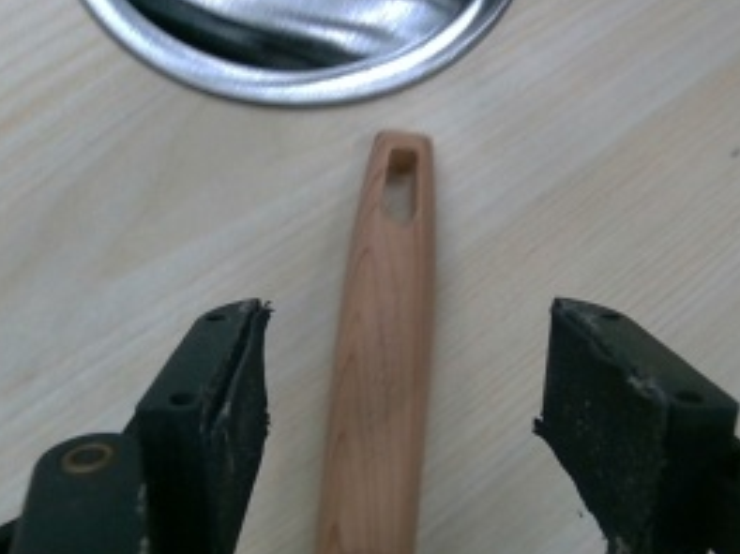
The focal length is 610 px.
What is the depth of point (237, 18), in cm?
17.4
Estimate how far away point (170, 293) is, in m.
0.16
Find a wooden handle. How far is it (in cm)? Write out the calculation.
Position in the image: (375, 386)
Edge pixels: (333, 381), (428, 390)
Span in pixels = √((428 − 333)² + (390 − 381)²) = 95 px
Real span ≈ 2.4 cm
Distance = focal length × real span ÷ span in pixels = 610 × 2.4 ÷ 95 = 15.4 cm
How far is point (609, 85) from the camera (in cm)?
18.3
